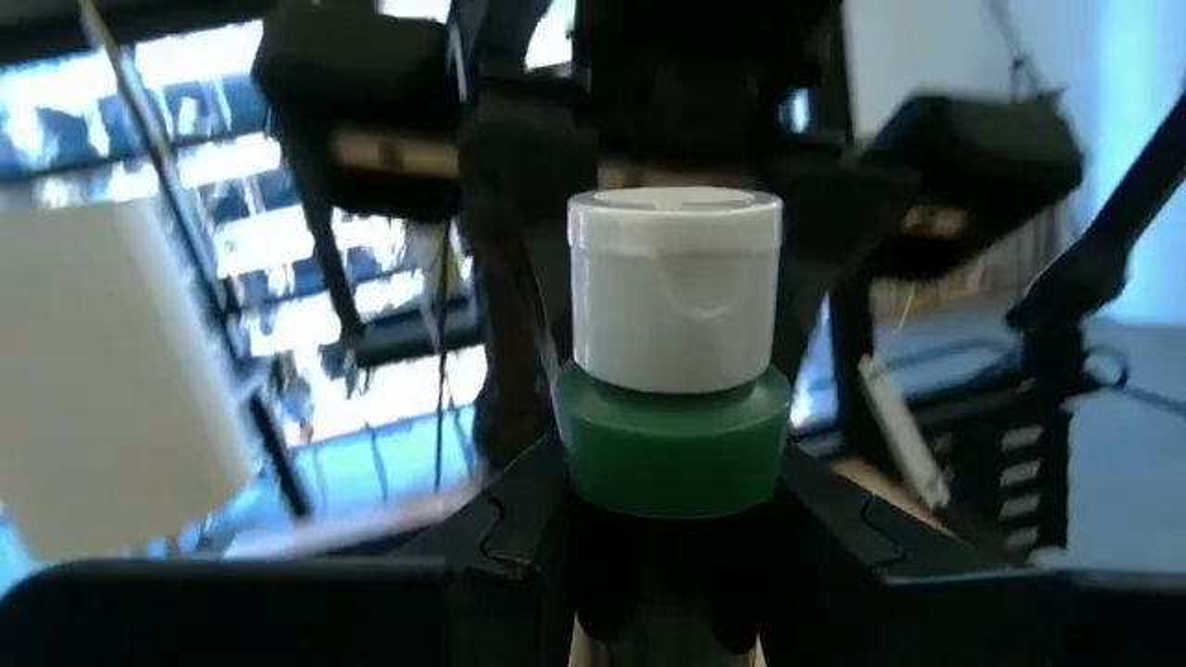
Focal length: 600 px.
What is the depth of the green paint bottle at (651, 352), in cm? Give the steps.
Actual size ≈ 2.5 cm
Opposite edges: (575, 352), (769, 352)
Size in the image = 769 - 575 = 194 px
Depth = focal length × actual size / size in the image = 600 × 2.5 / 194 = 7.7 cm
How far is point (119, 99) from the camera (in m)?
2.781
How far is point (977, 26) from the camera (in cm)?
307.0
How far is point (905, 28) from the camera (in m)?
3.002
